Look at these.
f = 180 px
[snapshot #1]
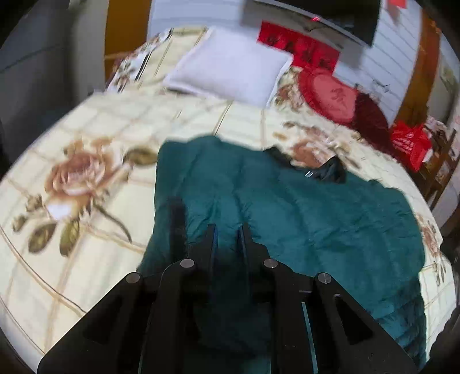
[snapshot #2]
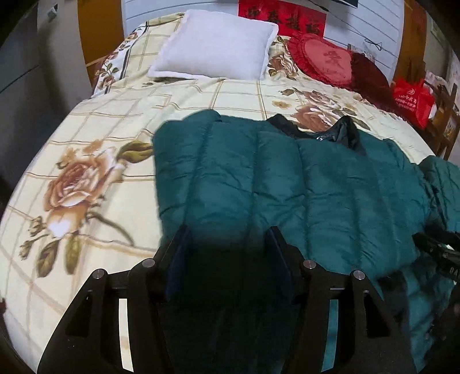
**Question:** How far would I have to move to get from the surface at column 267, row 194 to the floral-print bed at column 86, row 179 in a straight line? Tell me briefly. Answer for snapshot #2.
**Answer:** Close to 0.259m.

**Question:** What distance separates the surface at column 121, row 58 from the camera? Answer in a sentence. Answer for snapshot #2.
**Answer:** The surface at column 121, row 58 sits about 0.475m away.

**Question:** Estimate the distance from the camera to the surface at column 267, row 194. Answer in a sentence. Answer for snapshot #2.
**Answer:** It's roughly 0.134m from the lens.

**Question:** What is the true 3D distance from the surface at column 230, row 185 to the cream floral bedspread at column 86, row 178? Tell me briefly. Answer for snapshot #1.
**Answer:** Approximately 0.230m.

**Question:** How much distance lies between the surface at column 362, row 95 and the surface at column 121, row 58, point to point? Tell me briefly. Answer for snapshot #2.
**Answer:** Approximately 1.121m.

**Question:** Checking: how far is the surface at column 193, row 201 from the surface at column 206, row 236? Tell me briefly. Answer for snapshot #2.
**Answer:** Around 0.027m, point to point.

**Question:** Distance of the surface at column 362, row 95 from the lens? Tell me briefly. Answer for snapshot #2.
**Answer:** 0.605m.

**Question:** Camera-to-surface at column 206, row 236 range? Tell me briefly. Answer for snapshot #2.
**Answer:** Roughly 0.117m.

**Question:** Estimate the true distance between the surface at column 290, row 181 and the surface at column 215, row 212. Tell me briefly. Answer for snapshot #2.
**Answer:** Straight line: 0.066m.

